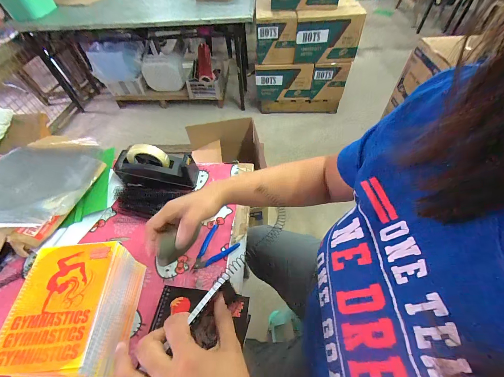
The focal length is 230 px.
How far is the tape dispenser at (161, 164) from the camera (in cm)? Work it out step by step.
Edges: (115, 163), (198, 173)
True span across the line of sight ≈ 23.1 cm
Span in pixels = sqrt((198 - 115)^2 + (173 - 163)^2) = 84 px
Depth = focal length * true span / span in pixels = 230 * 23.1 / 84 = 63.2 cm
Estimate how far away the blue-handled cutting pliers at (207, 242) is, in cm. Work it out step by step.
Edges: (193, 268), (239, 243)
True span across the line of sight ≈ 12.7 cm
Span in pixels = sqrt((239 - 193)^2 + (268 - 243)^2) = 52 px
Depth = focal length * true span / span in pixels = 230 * 12.7 / 52 = 56.2 cm
